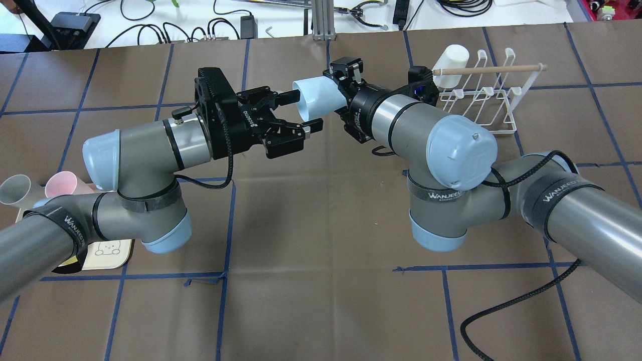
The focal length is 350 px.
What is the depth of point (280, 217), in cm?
84.2
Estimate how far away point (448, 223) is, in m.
0.451
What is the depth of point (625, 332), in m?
0.712
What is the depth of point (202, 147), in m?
0.489
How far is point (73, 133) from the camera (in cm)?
98.5
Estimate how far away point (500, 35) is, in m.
1.039
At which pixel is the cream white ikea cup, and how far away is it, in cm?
(455, 56), 81.6 cm
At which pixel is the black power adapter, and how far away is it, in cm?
(400, 10), 118.7 cm
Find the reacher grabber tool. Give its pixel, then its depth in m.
(356, 10), 1.215 m
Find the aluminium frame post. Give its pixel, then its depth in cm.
(324, 30), 103.6 cm
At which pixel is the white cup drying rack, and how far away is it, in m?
(506, 106), 0.926 m
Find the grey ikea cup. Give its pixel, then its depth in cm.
(17, 191), 85.9 cm
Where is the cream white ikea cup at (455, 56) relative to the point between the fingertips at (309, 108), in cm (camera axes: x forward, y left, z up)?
23.3, -33.0, 16.9
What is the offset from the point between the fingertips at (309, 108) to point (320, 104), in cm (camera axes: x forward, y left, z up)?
0.7, -1.7, 0.8
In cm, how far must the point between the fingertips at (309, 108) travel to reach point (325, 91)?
4.0
